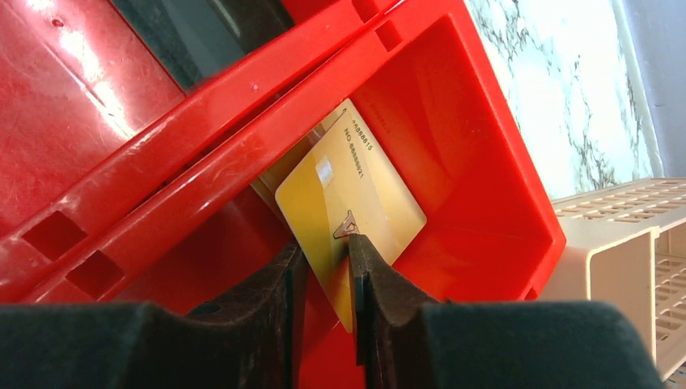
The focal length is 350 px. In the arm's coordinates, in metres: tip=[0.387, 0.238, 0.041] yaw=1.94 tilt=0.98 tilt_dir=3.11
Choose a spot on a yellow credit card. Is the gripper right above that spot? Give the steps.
Yellow credit card: at (344, 194)
Where the gripper would land: (323, 238)
Gap right in the image: about 0.013 m
Gap up in the image: about 0.020 m
Image right, in the arm's axes = (cos(yaw), sin(yaw)) = (cos(1.94), sin(1.94)) = (-0.361, 0.933)
Image up, in the arm's axes = (-sin(yaw), cos(yaw)) = (-0.933, -0.361)
Move = gap right * image right + gap up * image up = 0.013 * (-0.361, 0.933) + 0.020 * (-0.933, -0.361) = (-0.023, 0.005) m
Goal = tip + move = (0.387, 0.238) + (-0.023, 0.005) = (0.364, 0.243) m
Distance to move = sqrt((-0.023)^2 + 0.005^2) = 0.024 m
Lined up (within 0.02 m)? 0.024 >= 0.02, so no
